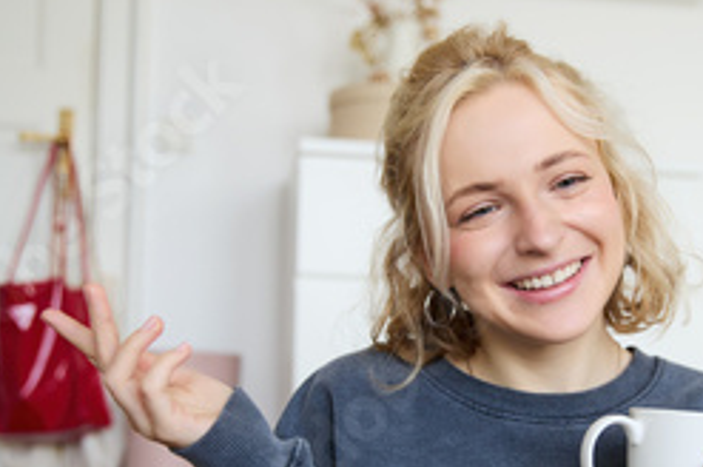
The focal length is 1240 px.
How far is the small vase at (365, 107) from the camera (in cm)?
282.8
